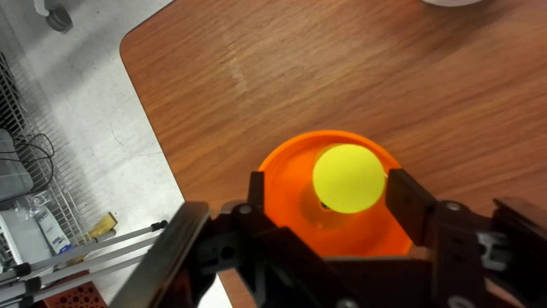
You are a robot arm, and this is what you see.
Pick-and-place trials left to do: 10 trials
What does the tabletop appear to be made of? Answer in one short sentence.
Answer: It looks like wood or a wood-grain laminate.
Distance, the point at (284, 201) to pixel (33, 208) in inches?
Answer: 47.5 inches
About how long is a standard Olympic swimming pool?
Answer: 50 metres
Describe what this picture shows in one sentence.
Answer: A dark gripper reaches over a wooden-looking table toward a round yellow object on an orange dish, with a pale floor and some metal poles off to the left.
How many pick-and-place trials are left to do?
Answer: 10 trials
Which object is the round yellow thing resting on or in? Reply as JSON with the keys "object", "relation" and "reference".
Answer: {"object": "round yellow thing", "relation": "on", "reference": "orange dish"}
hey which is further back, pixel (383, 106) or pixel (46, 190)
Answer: pixel (46, 190)
